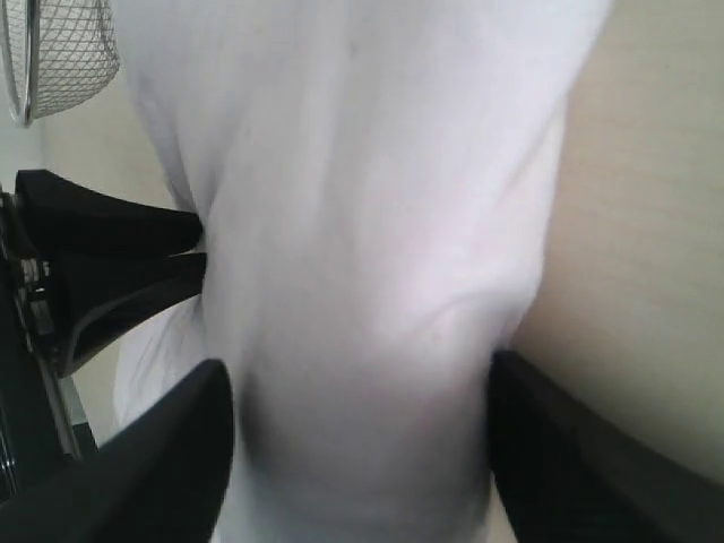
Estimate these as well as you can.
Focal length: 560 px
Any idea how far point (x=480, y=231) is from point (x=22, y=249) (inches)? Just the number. 5.9
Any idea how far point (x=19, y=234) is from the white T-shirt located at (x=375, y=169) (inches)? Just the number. 5.1
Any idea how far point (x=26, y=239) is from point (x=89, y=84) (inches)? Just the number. 8.0
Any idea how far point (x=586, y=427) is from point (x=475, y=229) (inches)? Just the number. 1.4
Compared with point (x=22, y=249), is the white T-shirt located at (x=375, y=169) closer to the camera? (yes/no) yes
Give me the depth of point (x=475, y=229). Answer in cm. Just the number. 10.0
